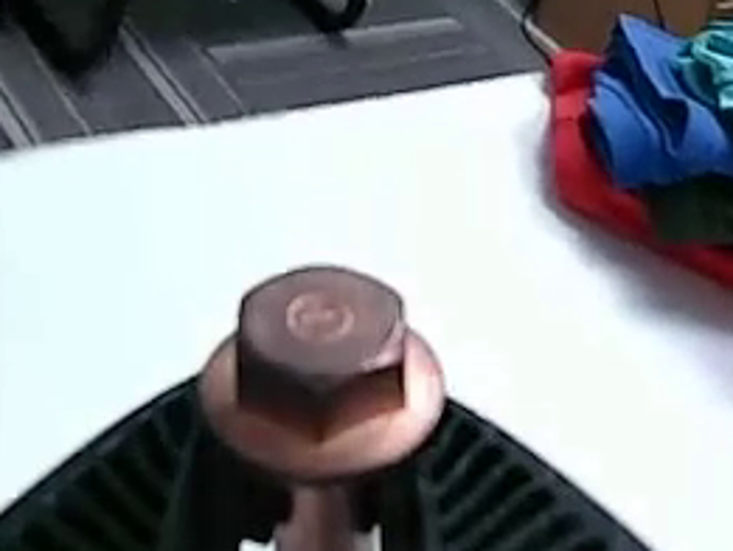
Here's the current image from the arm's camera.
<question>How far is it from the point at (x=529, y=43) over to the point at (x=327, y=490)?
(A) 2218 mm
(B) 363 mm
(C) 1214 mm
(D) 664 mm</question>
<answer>A</answer>
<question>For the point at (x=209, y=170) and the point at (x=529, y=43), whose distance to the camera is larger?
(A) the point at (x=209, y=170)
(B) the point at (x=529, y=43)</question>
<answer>B</answer>
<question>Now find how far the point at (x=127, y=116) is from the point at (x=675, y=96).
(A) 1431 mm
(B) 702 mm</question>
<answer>A</answer>
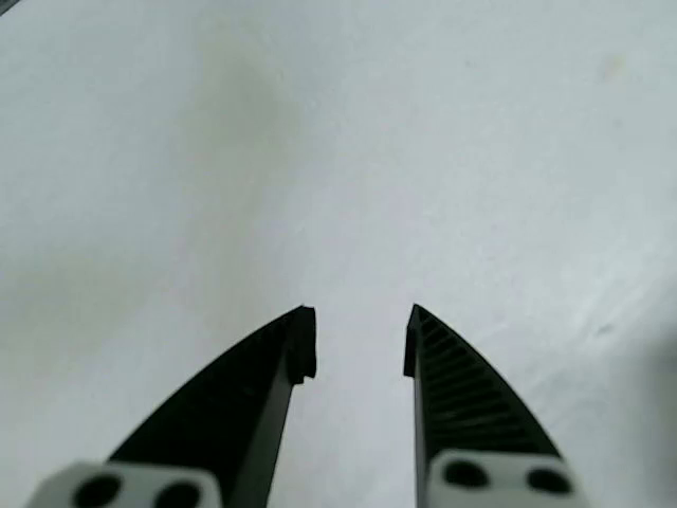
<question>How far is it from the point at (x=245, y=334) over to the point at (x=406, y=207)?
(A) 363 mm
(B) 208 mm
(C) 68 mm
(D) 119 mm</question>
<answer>D</answer>
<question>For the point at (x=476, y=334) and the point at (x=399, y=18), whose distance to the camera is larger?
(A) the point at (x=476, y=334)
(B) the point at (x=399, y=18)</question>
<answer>B</answer>
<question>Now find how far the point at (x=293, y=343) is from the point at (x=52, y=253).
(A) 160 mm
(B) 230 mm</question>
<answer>B</answer>
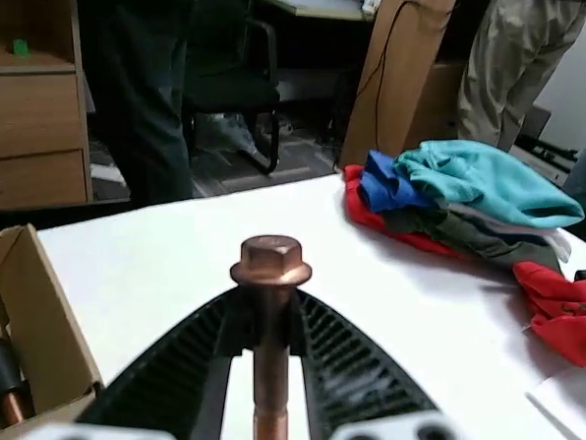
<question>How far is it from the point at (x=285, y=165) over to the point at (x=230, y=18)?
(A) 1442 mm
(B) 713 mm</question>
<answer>B</answer>
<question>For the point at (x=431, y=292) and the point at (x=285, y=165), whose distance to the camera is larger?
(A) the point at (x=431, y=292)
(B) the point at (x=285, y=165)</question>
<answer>B</answer>
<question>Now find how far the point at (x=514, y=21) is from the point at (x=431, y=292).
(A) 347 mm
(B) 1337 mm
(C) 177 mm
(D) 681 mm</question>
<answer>B</answer>
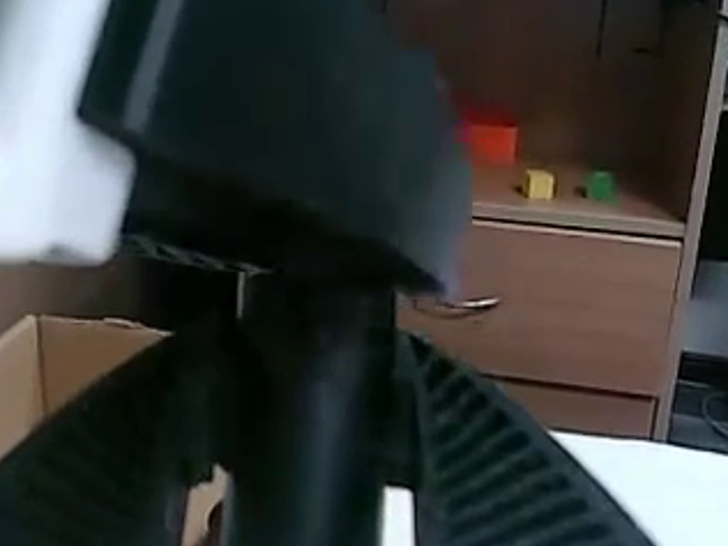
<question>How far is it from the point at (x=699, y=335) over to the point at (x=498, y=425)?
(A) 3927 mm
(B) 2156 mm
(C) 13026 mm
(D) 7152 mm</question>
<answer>B</answer>
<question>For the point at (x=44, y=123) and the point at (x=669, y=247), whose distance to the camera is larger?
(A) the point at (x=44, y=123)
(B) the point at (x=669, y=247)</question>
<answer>B</answer>
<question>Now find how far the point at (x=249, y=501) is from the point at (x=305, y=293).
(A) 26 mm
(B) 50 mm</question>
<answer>A</answer>
